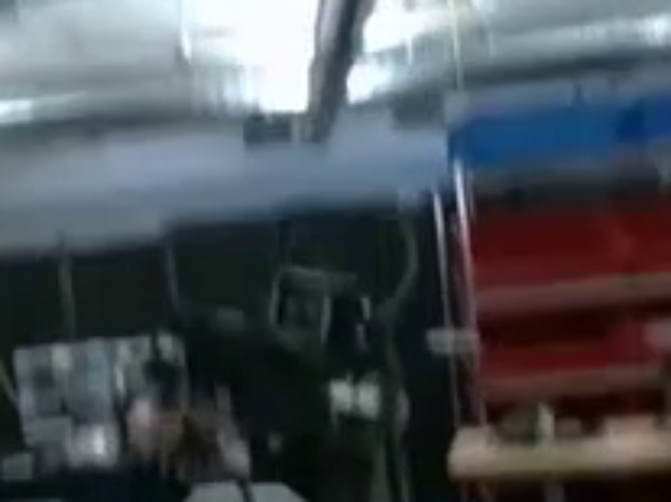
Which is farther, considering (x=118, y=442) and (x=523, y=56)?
(x=523, y=56)

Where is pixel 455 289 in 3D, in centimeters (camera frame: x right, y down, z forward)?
(42.0, 15.1, 402.6)

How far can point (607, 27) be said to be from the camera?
476.2 cm

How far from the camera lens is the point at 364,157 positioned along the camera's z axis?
483.7 centimetres

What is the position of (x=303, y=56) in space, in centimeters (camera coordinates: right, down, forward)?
(-17.3, -87.9, 493.3)

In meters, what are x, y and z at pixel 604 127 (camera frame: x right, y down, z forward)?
(1.010, -0.466, 4.384)

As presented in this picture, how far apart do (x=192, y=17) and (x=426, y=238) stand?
1.422 meters

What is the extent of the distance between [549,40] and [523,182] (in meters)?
0.766

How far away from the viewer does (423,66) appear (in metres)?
4.819

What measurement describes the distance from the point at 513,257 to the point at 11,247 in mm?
2359

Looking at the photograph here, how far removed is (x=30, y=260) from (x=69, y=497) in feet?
7.612

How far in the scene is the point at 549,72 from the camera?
478.2cm

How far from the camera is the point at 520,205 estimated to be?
14.237 ft

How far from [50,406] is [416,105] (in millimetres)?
2444

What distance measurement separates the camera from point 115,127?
495.1 centimetres

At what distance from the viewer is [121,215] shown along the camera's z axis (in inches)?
191.75

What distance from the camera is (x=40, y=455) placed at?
294.9 cm

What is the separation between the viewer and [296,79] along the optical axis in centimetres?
494.1

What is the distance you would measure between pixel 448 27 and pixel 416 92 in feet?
0.989
